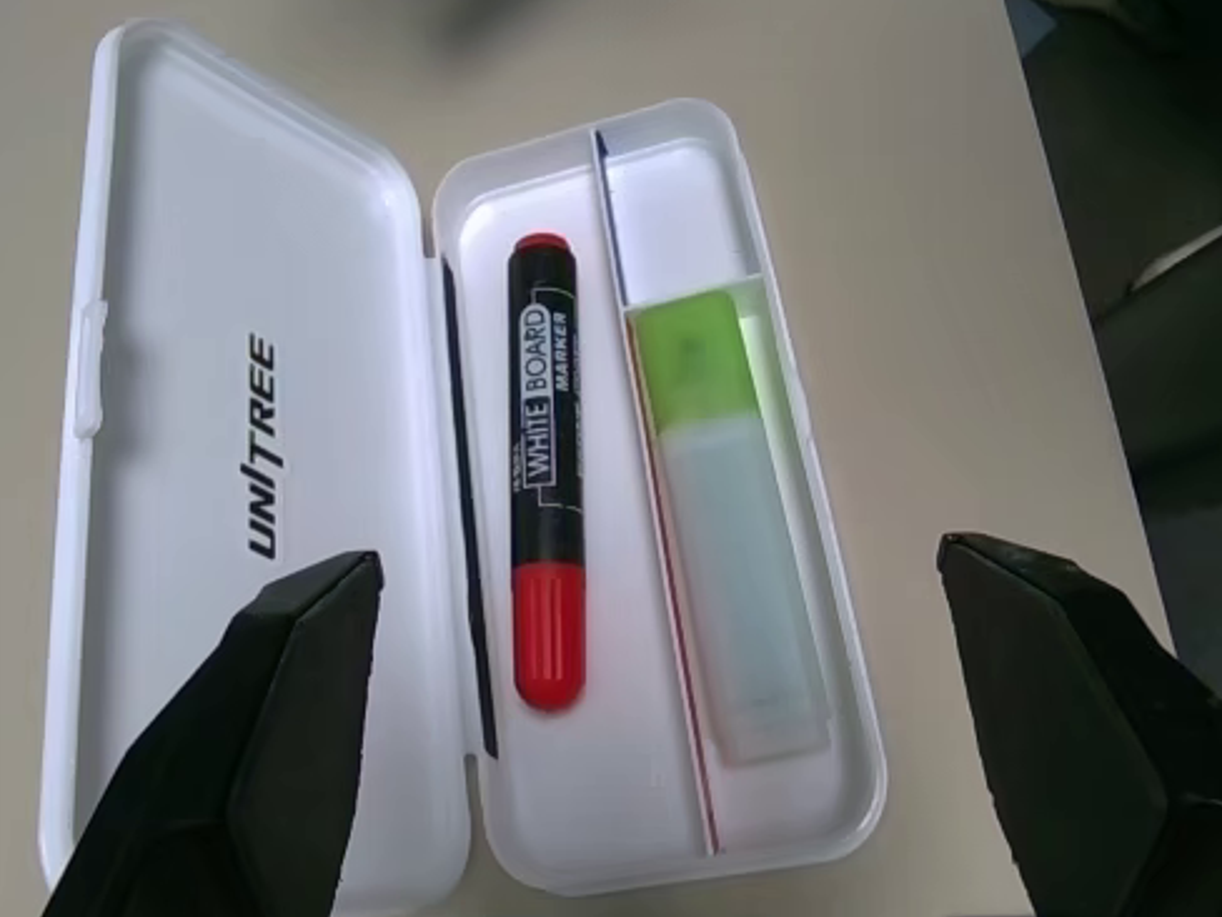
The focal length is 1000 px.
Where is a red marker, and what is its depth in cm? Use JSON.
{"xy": [549, 499], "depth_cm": 23.5}
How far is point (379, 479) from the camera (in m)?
0.24
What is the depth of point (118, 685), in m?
0.17
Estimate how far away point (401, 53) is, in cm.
31.1
